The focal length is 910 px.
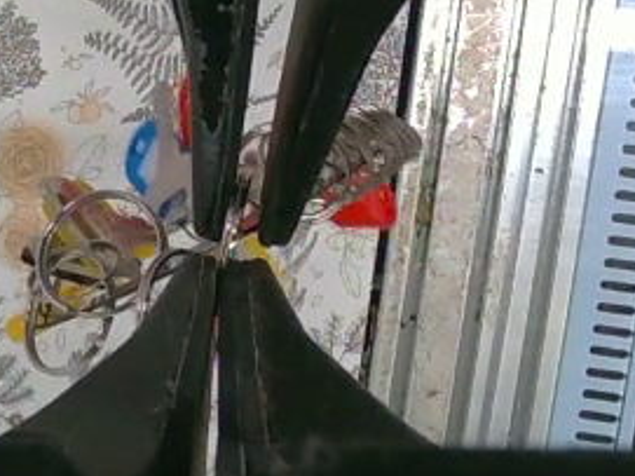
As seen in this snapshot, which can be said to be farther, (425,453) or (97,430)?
(97,430)

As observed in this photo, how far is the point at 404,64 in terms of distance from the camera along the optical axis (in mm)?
440

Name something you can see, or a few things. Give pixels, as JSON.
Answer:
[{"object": "keyring", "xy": [71, 277]}]

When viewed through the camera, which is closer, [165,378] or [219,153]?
[165,378]

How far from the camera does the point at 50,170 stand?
0.452 m

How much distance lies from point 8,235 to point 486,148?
243 mm

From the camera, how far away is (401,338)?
46.2 centimetres

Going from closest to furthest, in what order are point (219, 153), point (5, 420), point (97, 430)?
point (97, 430), point (219, 153), point (5, 420)

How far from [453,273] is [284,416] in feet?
1.245

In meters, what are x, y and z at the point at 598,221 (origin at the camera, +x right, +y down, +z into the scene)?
(0.133, -0.009, 0.449)

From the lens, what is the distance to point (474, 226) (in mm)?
451

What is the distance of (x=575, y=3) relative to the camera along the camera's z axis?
1.416ft

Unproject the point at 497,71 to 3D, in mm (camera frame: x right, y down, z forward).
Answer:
(85, -80, 438)

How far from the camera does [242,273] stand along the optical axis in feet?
0.426

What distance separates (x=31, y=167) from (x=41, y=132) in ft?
0.061

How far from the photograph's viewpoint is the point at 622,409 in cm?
46.4

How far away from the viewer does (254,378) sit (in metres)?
0.092

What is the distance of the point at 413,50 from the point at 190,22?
33.3cm
